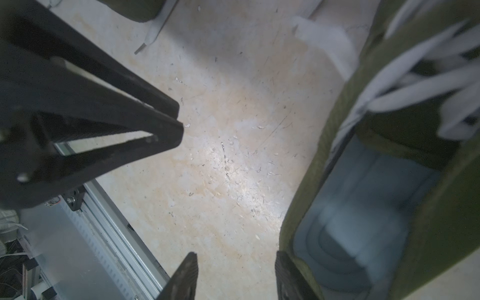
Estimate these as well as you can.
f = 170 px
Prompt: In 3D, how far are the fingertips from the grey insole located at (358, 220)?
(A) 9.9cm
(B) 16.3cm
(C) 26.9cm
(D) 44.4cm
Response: A

